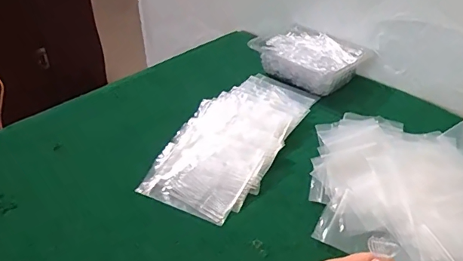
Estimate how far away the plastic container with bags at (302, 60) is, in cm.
74.9
